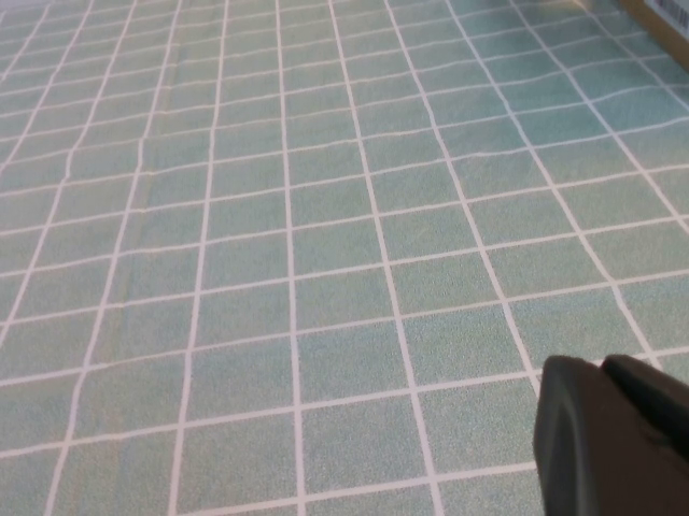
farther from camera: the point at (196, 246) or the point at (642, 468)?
The point at (196, 246).
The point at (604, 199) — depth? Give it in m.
Roughly 0.331 m.
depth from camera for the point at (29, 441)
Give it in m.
Roughly 0.270 m.
